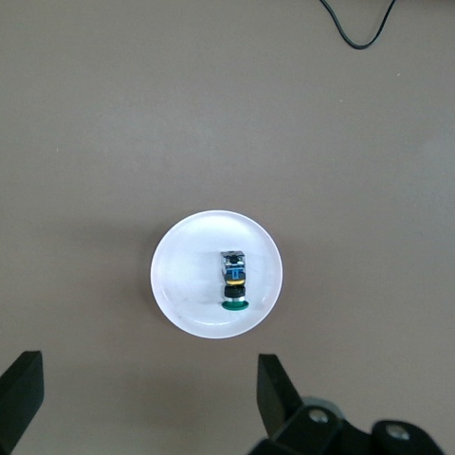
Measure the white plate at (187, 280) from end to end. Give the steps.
True size ≈ 18.5 cm
Edges: (151, 274), (282, 274)
Size in the image = 282 - 151 = 131 px
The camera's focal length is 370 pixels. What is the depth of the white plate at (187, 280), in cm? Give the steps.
Depth = focal length × true size / size in the image = 370 × 18.5 / 131 = 52.3 cm
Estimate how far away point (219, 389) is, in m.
0.559
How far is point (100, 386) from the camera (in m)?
0.559
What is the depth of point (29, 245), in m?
0.530
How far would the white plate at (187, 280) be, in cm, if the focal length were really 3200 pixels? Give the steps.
Depth = focal length × true size / size in the image = 3200 × 18.5 / 131 = 451.9 cm
